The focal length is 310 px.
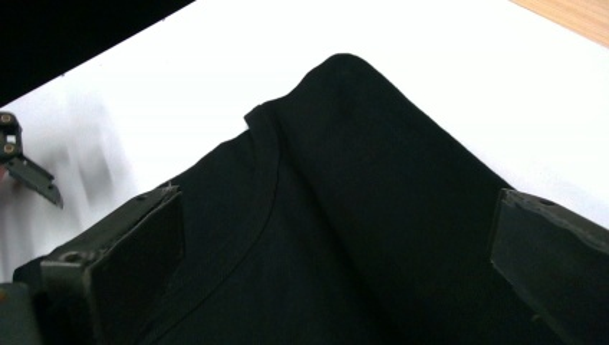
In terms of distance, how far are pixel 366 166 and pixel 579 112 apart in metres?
0.142

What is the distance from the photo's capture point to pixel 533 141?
0.200 metres

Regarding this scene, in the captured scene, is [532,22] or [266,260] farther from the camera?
[532,22]

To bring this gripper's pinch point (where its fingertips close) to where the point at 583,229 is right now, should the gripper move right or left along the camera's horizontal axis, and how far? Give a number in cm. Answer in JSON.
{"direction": "right", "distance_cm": 5.0}

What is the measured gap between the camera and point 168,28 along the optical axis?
353mm

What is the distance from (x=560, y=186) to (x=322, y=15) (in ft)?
0.799

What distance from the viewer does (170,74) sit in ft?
1.024

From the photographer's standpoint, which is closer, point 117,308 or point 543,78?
point 117,308

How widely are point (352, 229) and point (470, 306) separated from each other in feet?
0.241

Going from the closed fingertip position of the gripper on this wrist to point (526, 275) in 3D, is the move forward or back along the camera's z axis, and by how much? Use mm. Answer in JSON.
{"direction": "back", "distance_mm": 35}

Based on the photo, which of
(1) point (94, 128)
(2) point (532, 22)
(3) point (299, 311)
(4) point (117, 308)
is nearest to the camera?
(4) point (117, 308)

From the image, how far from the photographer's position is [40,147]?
0.300 meters

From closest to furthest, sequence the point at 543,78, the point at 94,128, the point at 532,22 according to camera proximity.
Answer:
the point at 543,78 < the point at 532,22 < the point at 94,128

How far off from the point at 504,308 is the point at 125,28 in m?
0.471

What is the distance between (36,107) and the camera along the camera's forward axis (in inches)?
13.17

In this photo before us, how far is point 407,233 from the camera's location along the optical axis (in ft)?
0.607

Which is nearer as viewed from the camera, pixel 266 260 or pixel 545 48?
pixel 266 260

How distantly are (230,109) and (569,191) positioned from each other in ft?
0.803

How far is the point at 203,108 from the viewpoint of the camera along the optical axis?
277 mm

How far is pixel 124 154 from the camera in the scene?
271mm

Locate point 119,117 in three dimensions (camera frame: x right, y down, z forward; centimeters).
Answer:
(-17.6, -5.3, 29.6)

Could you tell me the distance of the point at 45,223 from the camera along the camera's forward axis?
252mm

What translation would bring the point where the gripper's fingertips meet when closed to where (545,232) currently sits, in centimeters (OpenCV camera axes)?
(4.7, 0.7, -4.1)

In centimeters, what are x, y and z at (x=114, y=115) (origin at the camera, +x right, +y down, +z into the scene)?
(-18.3, -5.5, 29.9)

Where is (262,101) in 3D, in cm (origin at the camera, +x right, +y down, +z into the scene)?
(-3.6, -6.0, 26.6)

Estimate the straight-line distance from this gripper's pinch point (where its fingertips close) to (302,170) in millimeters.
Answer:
109

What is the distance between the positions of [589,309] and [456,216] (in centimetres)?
12.7
